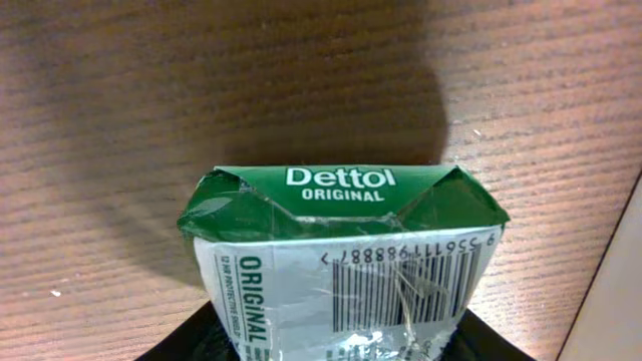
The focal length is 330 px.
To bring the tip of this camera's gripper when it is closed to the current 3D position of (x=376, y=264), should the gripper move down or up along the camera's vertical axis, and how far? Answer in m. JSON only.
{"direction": "up", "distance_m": 0.020}

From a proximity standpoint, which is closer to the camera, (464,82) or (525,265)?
(464,82)

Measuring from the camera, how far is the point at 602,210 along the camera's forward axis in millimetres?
90

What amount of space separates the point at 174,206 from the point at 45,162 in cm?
2.7

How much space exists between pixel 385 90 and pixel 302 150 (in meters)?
0.02

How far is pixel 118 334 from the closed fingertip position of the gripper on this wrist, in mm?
65

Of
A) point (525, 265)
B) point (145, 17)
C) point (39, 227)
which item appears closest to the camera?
point (145, 17)

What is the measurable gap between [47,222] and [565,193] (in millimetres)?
130

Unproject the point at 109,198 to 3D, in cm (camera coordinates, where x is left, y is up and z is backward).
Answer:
(4.9, -0.4, -7.4)

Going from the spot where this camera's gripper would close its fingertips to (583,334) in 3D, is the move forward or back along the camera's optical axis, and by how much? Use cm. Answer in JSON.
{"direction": "forward", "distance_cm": 1.9}

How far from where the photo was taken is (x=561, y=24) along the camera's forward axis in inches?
2.45

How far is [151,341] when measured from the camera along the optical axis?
10.4cm

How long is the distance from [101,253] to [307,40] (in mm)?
73

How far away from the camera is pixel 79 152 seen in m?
0.07

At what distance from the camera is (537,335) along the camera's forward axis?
12.1cm

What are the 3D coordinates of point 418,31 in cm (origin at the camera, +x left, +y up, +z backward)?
(-1.8, 2.8, -6.1)

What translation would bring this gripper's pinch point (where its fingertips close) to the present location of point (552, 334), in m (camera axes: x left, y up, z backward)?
(-0.088, -0.024, -0.027)

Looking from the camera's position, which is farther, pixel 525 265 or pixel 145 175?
pixel 525 265

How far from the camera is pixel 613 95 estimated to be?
71 mm

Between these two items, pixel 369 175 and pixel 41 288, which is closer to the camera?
pixel 369 175

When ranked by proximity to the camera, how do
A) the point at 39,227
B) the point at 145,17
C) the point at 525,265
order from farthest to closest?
the point at 525,265 > the point at 39,227 > the point at 145,17

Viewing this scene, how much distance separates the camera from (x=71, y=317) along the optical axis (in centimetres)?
9.5

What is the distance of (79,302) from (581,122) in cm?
13.8

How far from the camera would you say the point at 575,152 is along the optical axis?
0.257 feet

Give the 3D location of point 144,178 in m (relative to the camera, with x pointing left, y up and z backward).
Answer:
(0.040, 0.001, -0.072)

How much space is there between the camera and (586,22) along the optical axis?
0.06 meters
